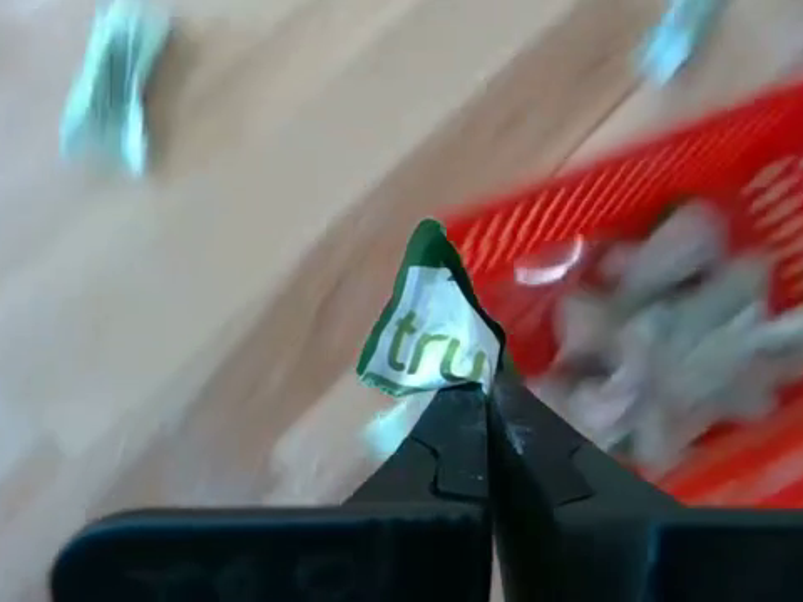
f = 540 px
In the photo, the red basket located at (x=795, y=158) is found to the right of the gripper.
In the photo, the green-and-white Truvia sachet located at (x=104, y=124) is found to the left of the gripper.
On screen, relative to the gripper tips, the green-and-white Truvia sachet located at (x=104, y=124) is higher.
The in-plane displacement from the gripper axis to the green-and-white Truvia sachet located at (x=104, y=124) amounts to 13.1 centimetres left and 5.1 centimetres up.
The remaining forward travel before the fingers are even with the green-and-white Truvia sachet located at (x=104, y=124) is 10.7 centimetres.
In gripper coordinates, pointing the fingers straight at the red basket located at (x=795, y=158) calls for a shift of 12.6 centimetres right and 3.9 centimetres up.
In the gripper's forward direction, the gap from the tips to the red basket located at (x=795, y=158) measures 11.6 centimetres.
